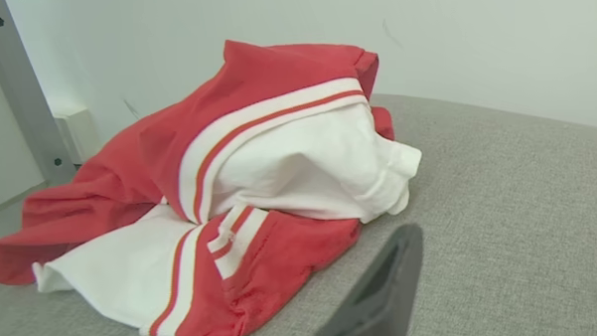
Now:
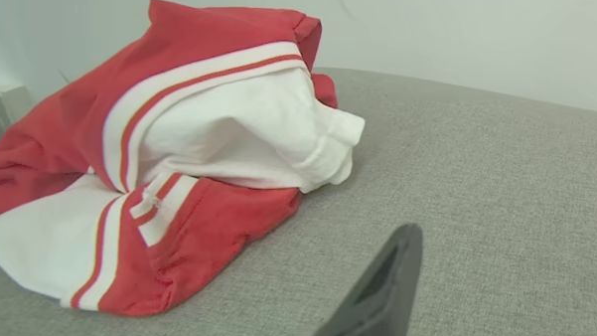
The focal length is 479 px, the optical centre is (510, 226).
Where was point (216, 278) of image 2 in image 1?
[283, 308]
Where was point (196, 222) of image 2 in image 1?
[266, 254]
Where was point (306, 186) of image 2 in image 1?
[366, 216]
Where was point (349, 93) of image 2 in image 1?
[400, 122]
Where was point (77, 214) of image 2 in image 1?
[154, 245]
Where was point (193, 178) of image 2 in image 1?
[263, 211]
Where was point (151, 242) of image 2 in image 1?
[226, 274]
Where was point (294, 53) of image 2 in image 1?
[356, 88]
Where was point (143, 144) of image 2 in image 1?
[217, 179]
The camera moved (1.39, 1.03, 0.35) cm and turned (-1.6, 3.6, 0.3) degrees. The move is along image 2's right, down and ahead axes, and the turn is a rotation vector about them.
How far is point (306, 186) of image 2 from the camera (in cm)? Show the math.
Same point in image 1: (366, 216)
Lens distortion: small
Without the rotation = (366, 216) rotated by (1.6, -3.6, -0.3) degrees = (332, 203)
Disparity in x = 332 - 306 = 26 px
Pixels from centre = 332 - 510 = -178 px
Depth = (focal length * move right - pixels from centre * move ahead) / disparity = (479 * 1.39 - (-178) * 0.35) / 26 = (665.81 - (-62.3)) / 26 = 728.11 / 26 = 28.0 cm
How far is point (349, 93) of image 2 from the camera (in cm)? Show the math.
Same point in image 1: (400, 122)
Lens distortion: small
Without the rotation = (400, 122) rotated by (1.6, -3.6, -0.3) degrees = (366, 107)
Disparity in x = 366 - 349 = 17 px
Pixels from centre = 366 - 510 = -144 px
Depth = (focal length * move right - pixels from centre * move ahead) / disparity = (479 * 1.39 - (-144) * 0.35) / 17 = (665.81 - (-50.4)) / 17 = 716.21 / 17 = 42.1 cm
